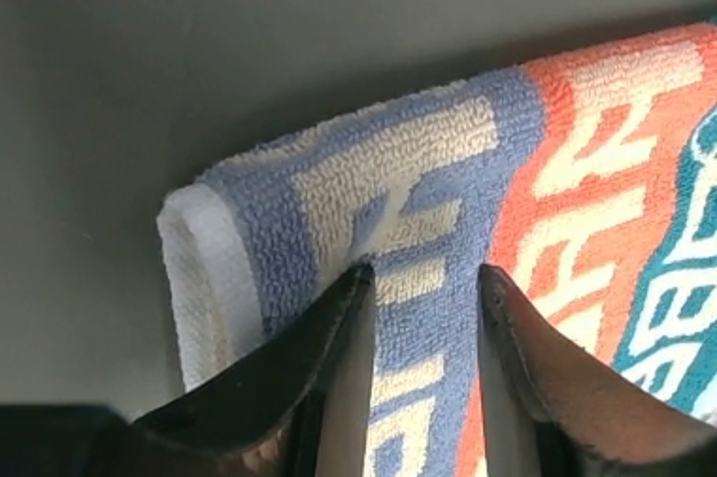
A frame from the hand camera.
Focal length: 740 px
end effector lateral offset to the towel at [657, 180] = Right by 60 mm
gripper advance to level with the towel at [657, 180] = 43 mm
